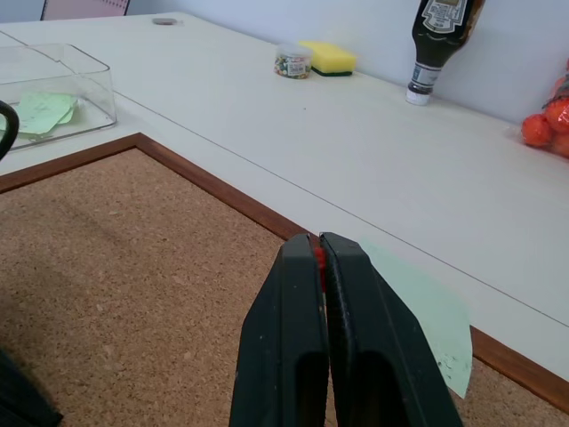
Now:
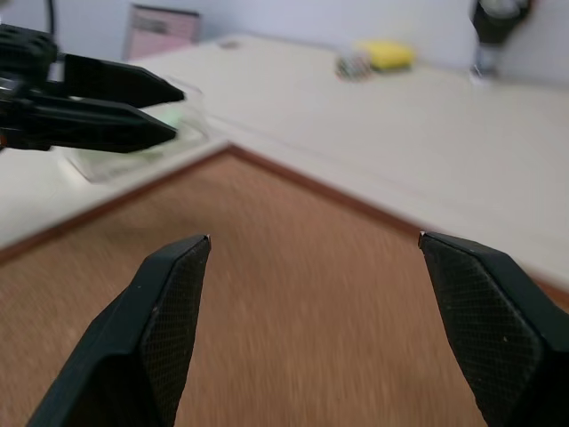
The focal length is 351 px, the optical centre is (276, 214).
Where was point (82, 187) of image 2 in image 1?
out of view
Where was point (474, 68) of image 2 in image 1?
[412, 85]
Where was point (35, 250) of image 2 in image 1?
out of view
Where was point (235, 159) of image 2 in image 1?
[141, 153]
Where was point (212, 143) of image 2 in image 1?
[119, 131]
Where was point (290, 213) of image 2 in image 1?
[194, 228]
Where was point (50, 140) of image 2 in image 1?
out of view
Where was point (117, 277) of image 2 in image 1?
out of view
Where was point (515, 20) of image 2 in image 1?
[454, 41]
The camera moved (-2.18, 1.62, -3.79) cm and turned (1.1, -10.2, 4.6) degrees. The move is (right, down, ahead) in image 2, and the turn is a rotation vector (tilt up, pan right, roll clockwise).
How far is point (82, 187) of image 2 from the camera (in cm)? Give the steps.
In image 1: out of view, so can't triangulate
Depth by eye ~ 33.2 cm
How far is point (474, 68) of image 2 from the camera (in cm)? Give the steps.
In image 1: (412, 85)
Lens distortion: small
With the camera's turn undone = (412, 85) rotated by (-1.1, 10.2, -4.6) degrees = (477, 68)
Shift in x = 477 - 474 = 3 px, too small to triangulate
Depth by eye ~ 54.9 cm
